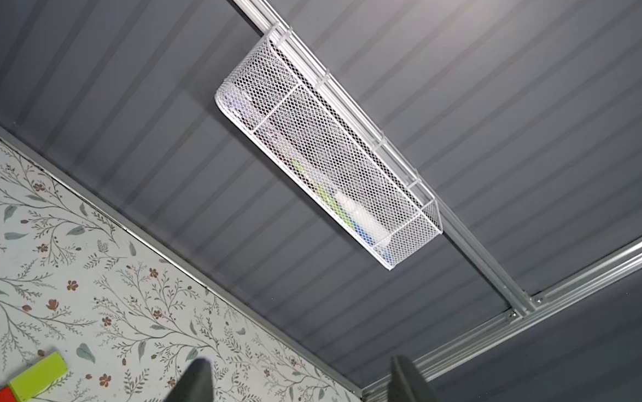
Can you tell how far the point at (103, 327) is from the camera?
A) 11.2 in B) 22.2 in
B
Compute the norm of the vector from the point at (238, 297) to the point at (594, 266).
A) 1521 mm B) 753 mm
B
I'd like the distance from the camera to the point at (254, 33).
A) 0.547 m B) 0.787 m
A
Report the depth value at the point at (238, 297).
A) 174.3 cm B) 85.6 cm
B
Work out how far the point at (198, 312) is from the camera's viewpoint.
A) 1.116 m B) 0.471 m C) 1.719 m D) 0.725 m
D
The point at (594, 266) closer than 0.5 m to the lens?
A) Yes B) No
B
